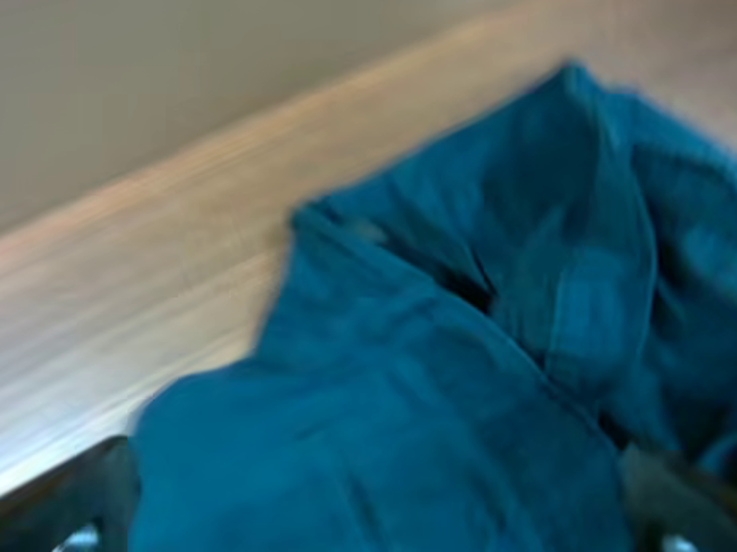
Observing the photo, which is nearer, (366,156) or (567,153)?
(567,153)

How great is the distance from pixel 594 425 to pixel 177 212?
284 millimetres

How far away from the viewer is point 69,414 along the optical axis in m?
0.307

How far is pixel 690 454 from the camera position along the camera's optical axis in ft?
0.822

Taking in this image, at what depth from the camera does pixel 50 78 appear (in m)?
0.271

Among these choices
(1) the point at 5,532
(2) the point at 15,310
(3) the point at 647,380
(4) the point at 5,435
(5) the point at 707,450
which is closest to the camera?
(1) the point at 5,532

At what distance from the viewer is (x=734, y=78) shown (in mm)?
356

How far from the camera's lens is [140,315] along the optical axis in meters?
0.324

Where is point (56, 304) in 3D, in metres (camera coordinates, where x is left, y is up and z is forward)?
(0.197, -0.018, 0.330)

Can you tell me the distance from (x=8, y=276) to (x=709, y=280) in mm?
421

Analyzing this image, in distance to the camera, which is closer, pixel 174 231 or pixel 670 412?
pixel 670 412

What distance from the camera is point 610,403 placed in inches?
10.52

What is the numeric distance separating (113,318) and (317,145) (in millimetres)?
173

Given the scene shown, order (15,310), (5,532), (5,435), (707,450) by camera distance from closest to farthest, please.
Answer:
(5,532) → (707,450) → (5,435) → (15,310)

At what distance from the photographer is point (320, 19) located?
0.321 m

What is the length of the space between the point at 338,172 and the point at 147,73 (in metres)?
0.126

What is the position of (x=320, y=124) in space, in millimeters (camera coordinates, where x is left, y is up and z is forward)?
(33, 105, 361)

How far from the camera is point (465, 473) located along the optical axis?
0.256m

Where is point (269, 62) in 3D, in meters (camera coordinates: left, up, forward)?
(0.063, 0.137, 0.332)

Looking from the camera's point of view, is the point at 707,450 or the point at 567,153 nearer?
the point at 707,450

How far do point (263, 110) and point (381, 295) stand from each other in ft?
0.545

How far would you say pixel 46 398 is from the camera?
311 mm

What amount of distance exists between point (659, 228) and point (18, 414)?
1.276ft
